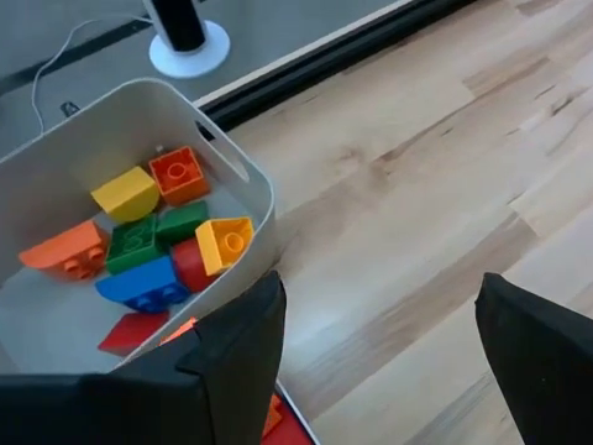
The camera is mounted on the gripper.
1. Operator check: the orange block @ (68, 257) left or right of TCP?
Left, as far as I can tell.
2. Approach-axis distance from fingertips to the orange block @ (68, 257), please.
About 5 in, forward only.
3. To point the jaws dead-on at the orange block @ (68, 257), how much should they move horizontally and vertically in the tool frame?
Move the gripper 7 in left and 2 in down.
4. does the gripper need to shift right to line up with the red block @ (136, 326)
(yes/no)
No.
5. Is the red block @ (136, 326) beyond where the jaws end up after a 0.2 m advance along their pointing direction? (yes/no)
No.
